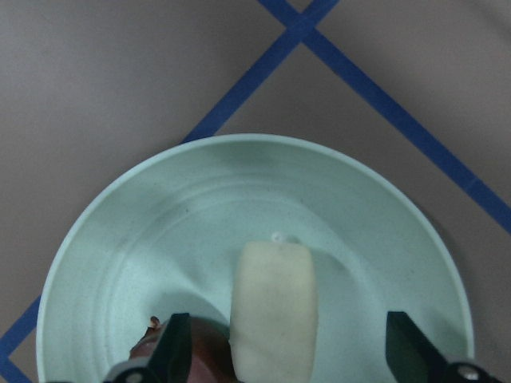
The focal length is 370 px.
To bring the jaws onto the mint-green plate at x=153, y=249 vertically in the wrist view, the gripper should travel 2.5 cm up.
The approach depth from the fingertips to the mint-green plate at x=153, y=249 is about 3.2 cm.
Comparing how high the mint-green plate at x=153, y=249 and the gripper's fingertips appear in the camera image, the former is higher.
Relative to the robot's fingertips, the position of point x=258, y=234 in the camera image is higher.
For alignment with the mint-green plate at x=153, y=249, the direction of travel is left.
